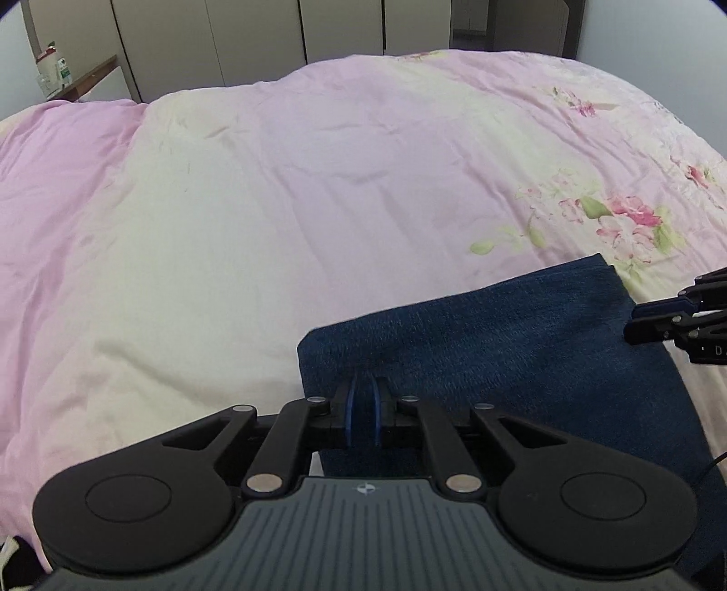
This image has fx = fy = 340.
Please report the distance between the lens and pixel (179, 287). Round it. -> 0.26 m
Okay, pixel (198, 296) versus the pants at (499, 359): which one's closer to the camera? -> the pants at (499, 359)
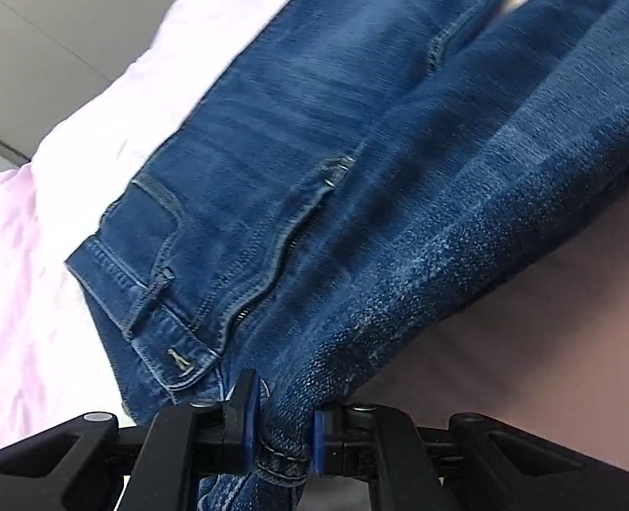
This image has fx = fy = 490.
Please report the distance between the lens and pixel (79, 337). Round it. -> 0.40 m
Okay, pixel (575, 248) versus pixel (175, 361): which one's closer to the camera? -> pixel (575, 248)
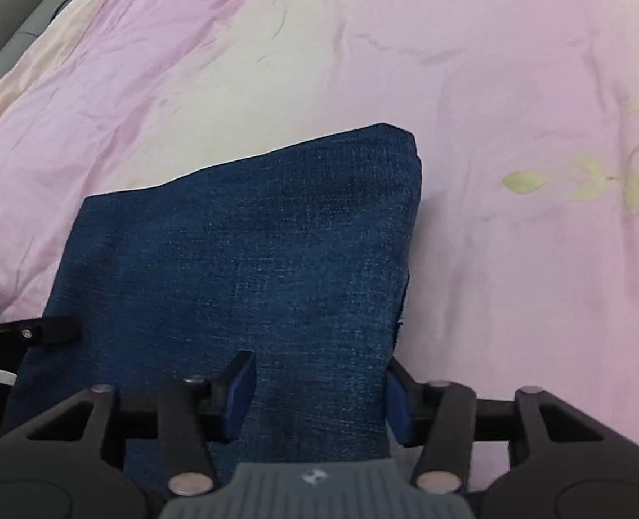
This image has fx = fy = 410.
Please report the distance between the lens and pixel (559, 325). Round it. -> 0.15 m
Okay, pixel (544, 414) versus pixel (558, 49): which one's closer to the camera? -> pixel (544, 414)
